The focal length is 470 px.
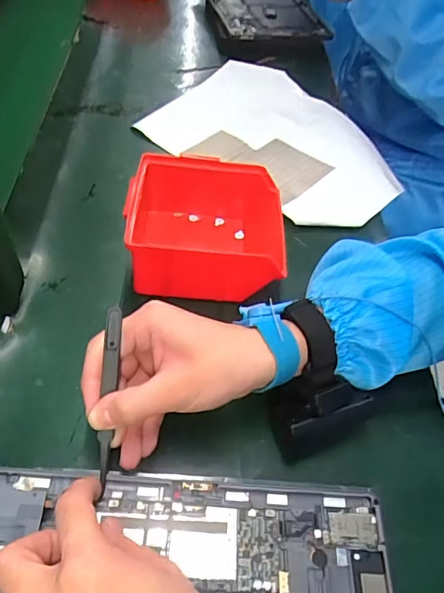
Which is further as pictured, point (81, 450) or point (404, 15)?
point (404, 15)

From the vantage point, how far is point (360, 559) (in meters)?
0.276

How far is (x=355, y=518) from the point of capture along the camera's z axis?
0.951ft

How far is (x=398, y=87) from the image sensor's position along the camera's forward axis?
0.692m

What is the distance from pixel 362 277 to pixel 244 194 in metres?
0.163

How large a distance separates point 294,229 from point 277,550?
0.309m

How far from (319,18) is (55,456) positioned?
71.9cm

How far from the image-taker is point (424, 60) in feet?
2.206

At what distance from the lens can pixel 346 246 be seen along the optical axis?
0.396 meters

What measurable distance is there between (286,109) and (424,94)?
20.5 centimetres

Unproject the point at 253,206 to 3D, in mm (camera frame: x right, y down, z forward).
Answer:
(31, -90, 470)

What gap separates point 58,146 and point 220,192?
0.203m

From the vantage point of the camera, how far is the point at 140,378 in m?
0.316

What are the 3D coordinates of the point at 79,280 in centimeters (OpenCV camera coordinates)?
(-12.5, -1.4, 41.4)

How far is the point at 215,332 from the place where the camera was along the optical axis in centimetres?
29.8

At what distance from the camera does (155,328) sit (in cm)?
28.6

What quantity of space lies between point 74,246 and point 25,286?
0.206 ft

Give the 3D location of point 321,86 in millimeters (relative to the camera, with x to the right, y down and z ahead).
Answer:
(178, -374, 853)

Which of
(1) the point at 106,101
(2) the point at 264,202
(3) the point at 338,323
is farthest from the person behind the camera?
(1) the point at 106,101

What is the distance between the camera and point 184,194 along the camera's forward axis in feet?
1.527

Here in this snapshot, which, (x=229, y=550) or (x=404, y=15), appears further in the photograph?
(x=404, y=15)

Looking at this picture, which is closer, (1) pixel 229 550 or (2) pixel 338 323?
(1) pixel 229 550

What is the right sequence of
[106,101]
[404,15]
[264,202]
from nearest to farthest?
1. [264,202]
2. [106,101]
3. [404,15]
